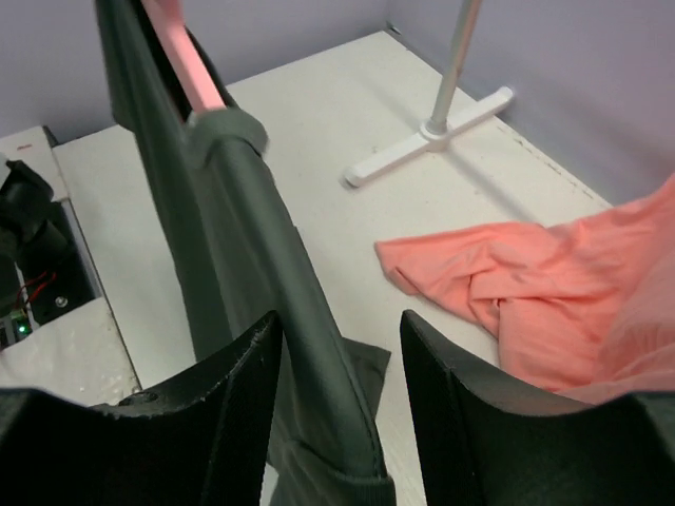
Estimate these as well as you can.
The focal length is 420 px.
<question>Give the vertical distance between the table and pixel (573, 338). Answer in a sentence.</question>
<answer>Its height is 0.034 m.</answer>
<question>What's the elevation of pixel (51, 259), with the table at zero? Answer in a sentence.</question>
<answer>Its height is 0.026 m.</answer>
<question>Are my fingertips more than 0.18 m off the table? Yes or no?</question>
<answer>Yes.</answer>
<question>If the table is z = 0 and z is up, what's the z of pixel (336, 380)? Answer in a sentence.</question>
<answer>Its height is 0.353 m.</answer>
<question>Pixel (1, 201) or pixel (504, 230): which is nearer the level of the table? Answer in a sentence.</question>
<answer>It's pixel (504, 230).</answer>
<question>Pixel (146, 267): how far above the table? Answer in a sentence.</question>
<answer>Its height is 0.000 m.</answer>
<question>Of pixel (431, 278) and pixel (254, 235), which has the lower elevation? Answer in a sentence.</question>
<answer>Pixel (431, 278) is lower.</answer>
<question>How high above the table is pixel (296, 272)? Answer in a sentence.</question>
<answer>It's 0.364 m up.</answer>
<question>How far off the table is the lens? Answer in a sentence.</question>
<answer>The camera is at 0.481 m.</answer>
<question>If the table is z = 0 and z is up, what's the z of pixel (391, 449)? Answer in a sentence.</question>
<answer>It's 0.000 m up.</answer>
